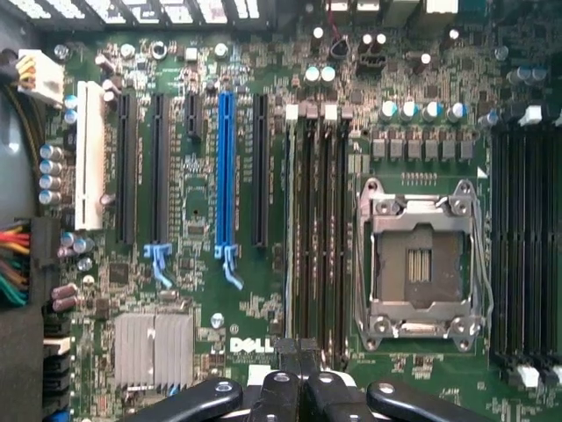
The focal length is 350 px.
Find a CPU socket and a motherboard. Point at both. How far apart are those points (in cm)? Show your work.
CPU socket: pixel (418, 285), depth ≈ 20.7 cm
Motherboard: pixel (313, 180), depth ≈ 21.0 cm
Difference across the image ≈ 8.9 cm
Depth difference = 21.0 − 20.7 = 0.3 cm
Distance = √(difference across the image² + depth difference²) = √(8.9² + 0.3²) = 8.9 cm
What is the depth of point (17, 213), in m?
0.202
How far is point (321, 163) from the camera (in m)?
0.209
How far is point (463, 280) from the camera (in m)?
0.207
